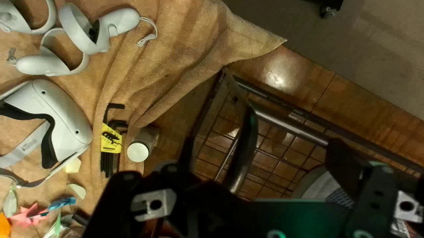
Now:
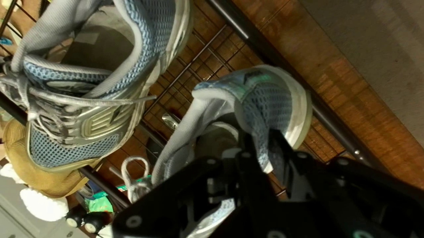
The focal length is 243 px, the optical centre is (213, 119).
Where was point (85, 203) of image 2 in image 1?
out of view
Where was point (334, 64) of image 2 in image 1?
[387, 114]
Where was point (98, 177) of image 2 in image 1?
out of view
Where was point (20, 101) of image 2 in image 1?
out of view
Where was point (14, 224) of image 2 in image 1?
out of view
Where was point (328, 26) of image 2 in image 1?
[316, 51]
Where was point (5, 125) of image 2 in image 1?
out of view
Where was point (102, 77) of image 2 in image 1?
out of view
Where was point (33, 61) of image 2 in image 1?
out of view
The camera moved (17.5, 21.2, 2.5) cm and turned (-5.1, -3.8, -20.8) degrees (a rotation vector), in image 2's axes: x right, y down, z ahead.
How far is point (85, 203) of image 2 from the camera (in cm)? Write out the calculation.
In image 1: out of view, so can't triangulate
Depth by eye ≈ 80.6 cm
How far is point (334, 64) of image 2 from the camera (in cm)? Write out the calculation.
In image 1: (387, 114)
Lens distortion: small
Without the rotation = (387, 114) rotated by (5.1, 3.8, 20.8) degrees = (405, 160)
Disparity in y = 160 − 64 = 96 px
Pixels from centre = 160 − 119 = 41 px
Depth = (focal length × move down − pixels from centre × move ahead) / disparity = (243 × 21.2 − 41 × 2.5) / 96 = (5151.6 − 102.5) / 96 = 5049.1 / 96 = 52.6 cm
